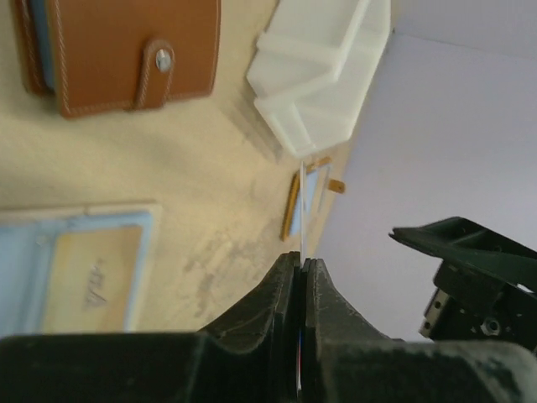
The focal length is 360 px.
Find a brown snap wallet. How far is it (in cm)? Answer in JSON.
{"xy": [116, 54], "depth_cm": 16.3}
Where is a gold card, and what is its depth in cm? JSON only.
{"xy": [96, 253], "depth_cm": 20.5}
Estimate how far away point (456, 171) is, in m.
0.77
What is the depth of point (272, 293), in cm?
9.9
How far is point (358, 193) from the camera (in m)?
0.80
